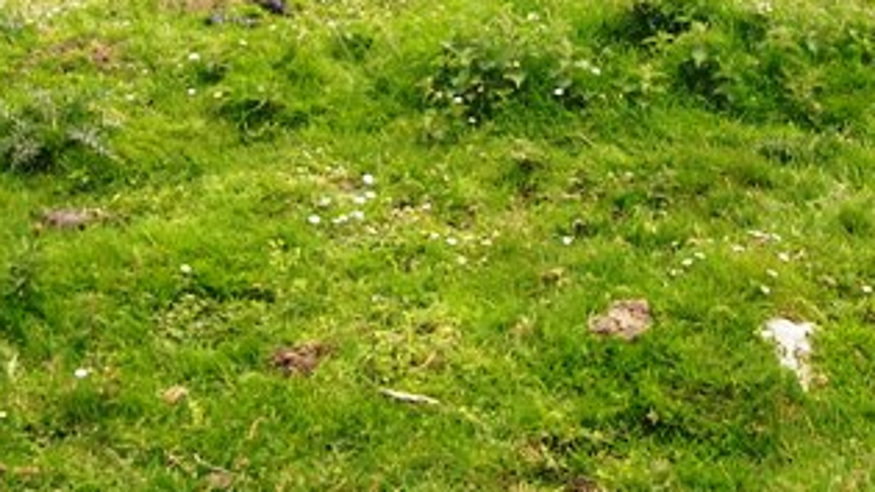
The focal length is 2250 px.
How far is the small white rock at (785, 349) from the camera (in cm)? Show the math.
Endpoints: (804, 321), (804, 389)
Physical size: about 14.5 cm
Size in pixels = 389 - 321 = 68 px
Depth = focal length * physical size / size in pixels = 2250 * 14.5 / 68 = 479.8 cm
